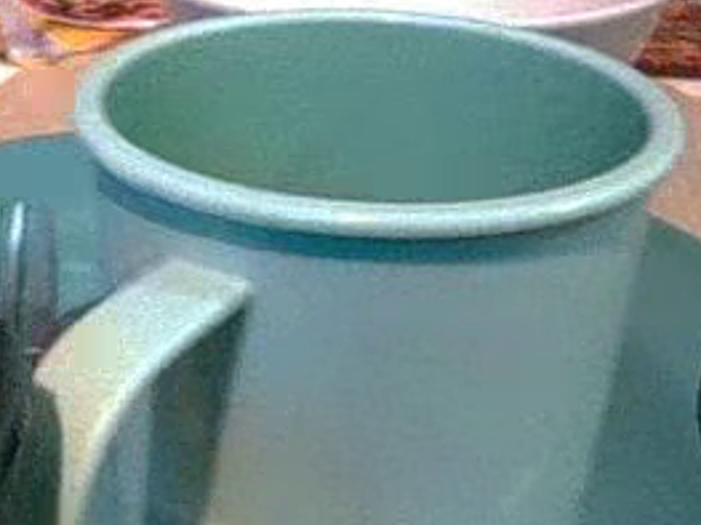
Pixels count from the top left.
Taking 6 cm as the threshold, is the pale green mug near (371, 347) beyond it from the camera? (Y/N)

Y

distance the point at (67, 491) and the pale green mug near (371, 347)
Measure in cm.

About 3.7 cm, straight-line.

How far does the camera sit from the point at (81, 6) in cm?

41.1 cm, roughly.

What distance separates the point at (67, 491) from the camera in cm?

Roughly 11.2 cm.

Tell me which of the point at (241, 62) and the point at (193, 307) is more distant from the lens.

Looks like the point at (241, 62).

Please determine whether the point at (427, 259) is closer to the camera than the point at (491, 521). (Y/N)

Y

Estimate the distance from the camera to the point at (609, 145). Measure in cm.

Estimated at 15.8 cm.

